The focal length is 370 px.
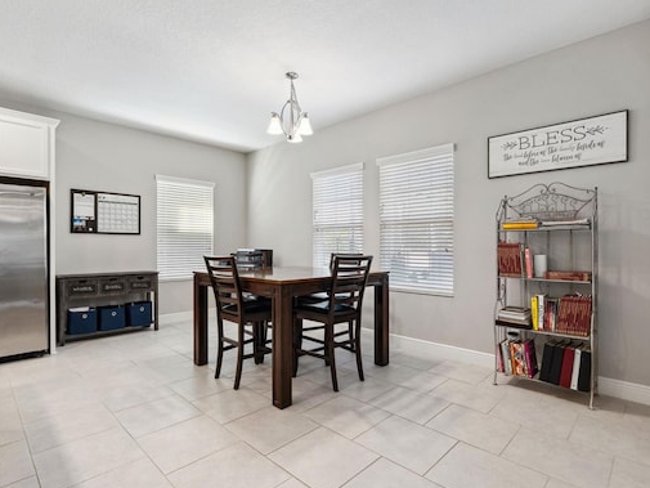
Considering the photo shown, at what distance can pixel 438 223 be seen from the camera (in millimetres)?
3844

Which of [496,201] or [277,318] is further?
[496,201]

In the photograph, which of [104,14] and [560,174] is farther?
[560,174]

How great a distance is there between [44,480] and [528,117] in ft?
13.4

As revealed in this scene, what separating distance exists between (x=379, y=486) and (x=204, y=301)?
7.43 feet

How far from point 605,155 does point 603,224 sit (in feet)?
1.69

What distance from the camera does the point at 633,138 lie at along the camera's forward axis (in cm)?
277

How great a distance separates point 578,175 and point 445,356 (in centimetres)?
195

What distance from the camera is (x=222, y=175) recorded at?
6013 mm

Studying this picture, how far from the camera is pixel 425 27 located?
2.78 m

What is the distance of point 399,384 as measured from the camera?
302 centimetres

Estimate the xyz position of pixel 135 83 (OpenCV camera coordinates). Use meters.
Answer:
(-1.85, -1.57, 3.63)

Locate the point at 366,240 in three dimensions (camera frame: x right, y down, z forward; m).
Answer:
(0.49, -0.04, 4.51)

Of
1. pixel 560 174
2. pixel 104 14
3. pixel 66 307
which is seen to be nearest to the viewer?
pixel 104 14

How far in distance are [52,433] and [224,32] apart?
292 cm

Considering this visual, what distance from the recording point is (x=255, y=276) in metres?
2.89

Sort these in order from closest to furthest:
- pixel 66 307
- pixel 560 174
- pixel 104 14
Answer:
pixel 104 14, pixel 560 174, pixel 66 307

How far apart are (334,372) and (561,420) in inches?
59.5

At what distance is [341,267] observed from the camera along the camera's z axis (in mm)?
2944

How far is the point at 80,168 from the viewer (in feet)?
14.8

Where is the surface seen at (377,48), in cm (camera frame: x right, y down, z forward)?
(42, -157, 306)

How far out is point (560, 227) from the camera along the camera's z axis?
2.78 metres
